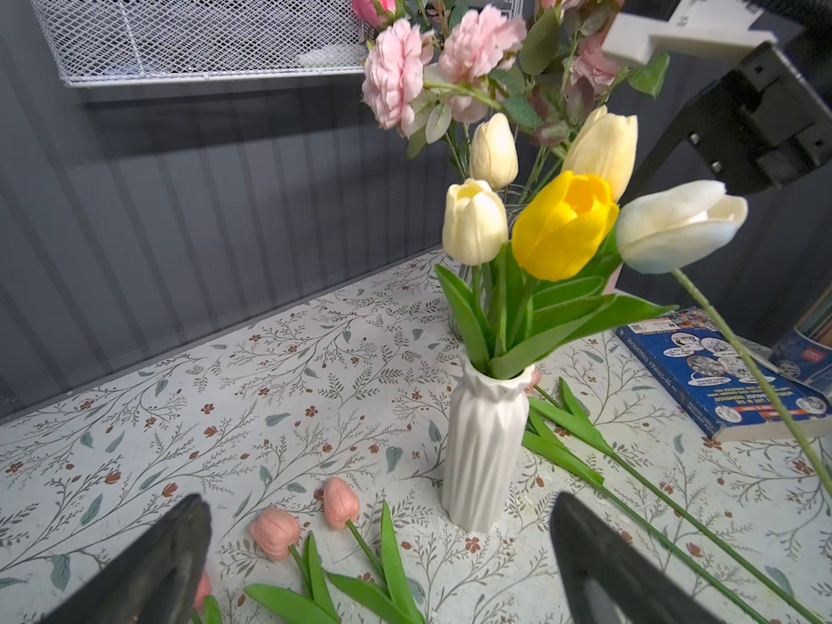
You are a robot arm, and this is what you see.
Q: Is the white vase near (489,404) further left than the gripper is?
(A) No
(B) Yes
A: A
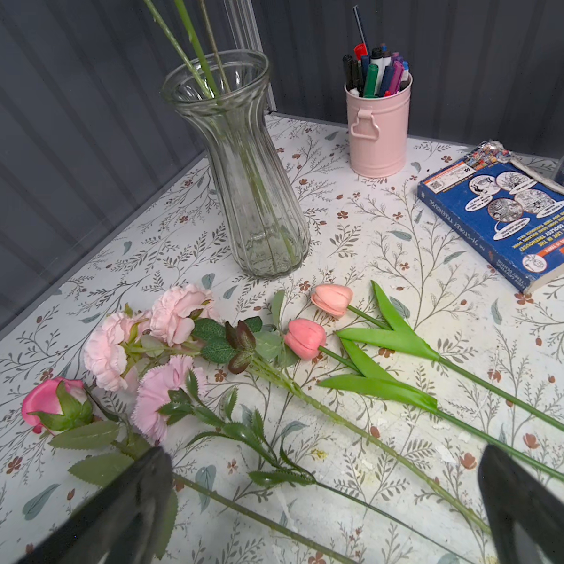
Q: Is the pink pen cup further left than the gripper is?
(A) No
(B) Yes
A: A
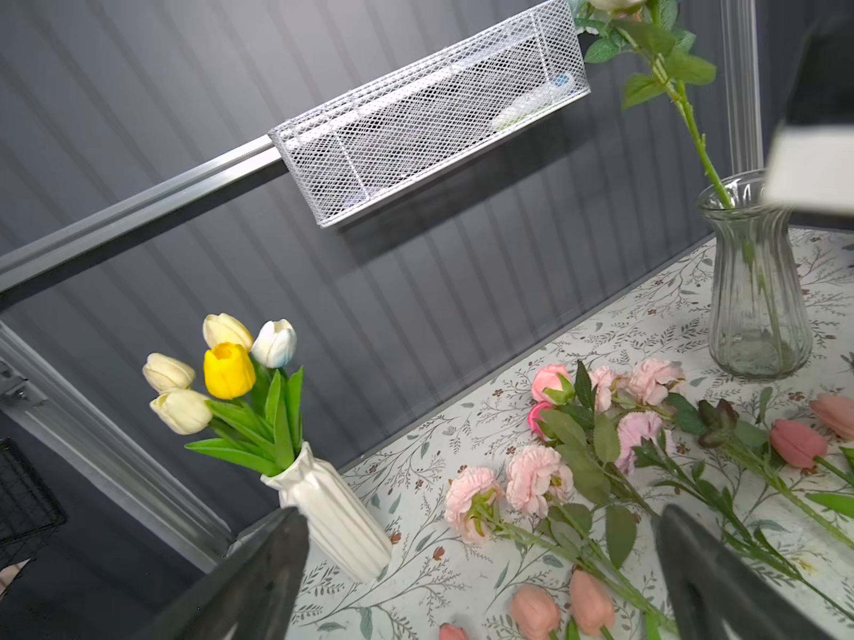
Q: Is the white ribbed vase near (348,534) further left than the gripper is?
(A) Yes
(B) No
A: A
